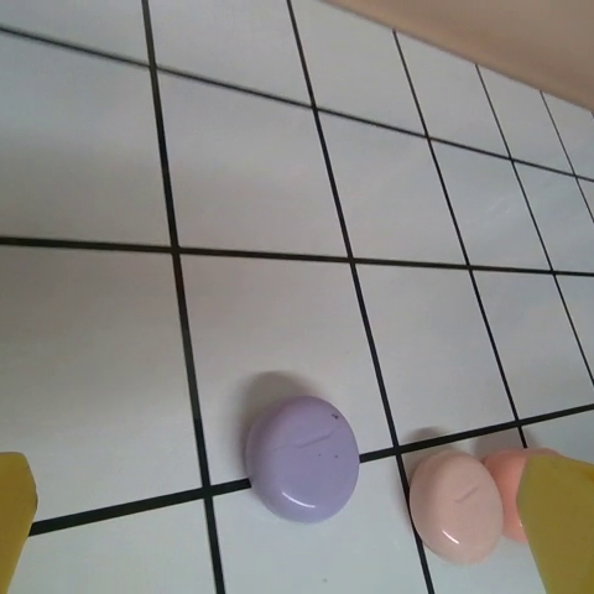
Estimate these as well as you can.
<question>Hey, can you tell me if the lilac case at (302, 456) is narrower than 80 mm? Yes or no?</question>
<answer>yes</answer>
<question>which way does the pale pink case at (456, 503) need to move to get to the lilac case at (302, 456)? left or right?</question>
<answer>left</answer>
